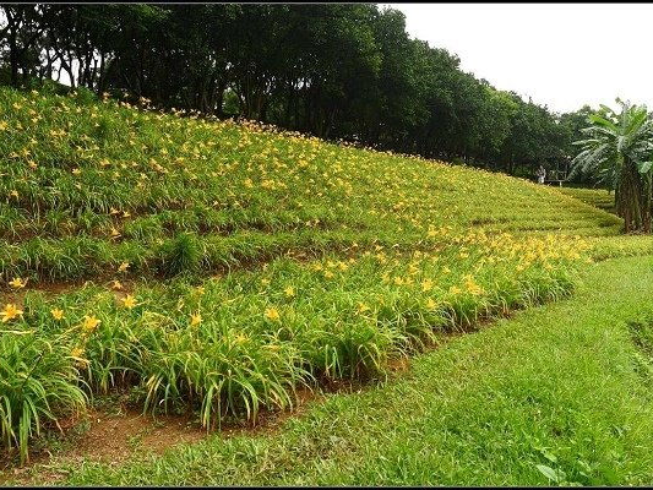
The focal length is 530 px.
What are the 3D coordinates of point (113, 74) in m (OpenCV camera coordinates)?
(-9.08, -7.28, 22.72)

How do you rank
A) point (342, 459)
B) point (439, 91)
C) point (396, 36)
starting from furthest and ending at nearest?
point (439, 91)
point (396, 36)
point (342, 459)

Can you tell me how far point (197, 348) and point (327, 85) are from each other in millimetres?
19958

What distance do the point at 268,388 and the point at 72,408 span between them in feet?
3.29

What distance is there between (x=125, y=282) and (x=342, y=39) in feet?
52.5

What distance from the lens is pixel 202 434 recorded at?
2699 millimetres

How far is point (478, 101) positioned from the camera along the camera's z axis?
29061mm

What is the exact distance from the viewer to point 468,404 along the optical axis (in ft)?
9.65

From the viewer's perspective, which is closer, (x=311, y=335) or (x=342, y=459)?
(x=342, y=459)

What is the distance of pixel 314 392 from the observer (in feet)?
10.6

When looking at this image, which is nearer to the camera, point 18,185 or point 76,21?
point 18,185

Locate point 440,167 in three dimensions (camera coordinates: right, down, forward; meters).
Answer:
(3.43, -2.34, 15.87)

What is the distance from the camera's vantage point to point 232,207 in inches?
266

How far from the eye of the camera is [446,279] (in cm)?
541

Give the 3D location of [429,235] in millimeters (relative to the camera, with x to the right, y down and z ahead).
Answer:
(1555, -139, 7974)

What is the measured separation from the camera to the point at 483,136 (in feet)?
101

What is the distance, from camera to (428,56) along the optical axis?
26898 millimetres

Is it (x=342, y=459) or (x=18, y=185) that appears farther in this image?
(x=18, y=185)

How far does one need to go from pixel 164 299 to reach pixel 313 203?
12.4 feet

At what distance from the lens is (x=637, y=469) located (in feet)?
8.11

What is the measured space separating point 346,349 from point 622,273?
17.3 ft

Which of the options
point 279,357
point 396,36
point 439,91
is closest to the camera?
point 279,357

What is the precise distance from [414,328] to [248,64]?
1743cm
